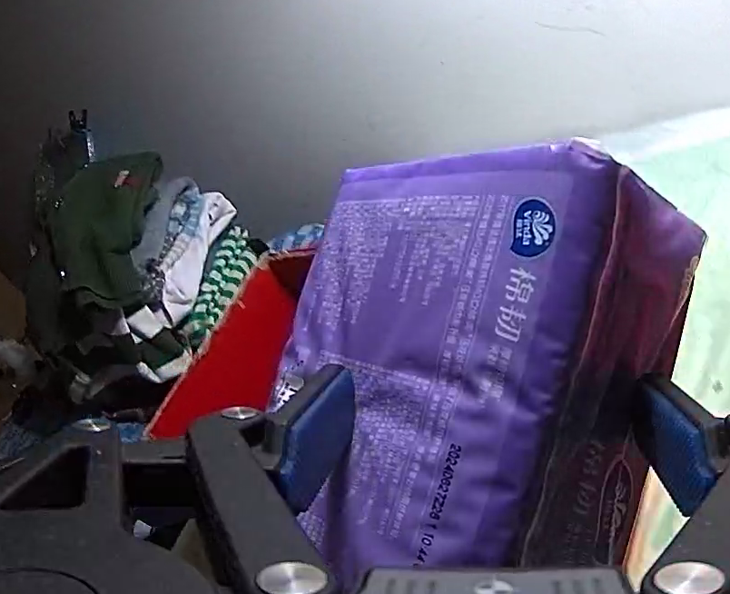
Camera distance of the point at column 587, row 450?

Approximately 0.118 m

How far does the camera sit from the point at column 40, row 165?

Approximately 1.211 m

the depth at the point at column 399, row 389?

Approximately 0.135 m

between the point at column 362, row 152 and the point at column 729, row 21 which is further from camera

The point at column 362, row 152

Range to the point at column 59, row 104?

Approximately 1.080 m

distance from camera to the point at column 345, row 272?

Approximately 0.159 m

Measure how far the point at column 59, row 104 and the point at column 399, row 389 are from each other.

Approximately 1.148 m

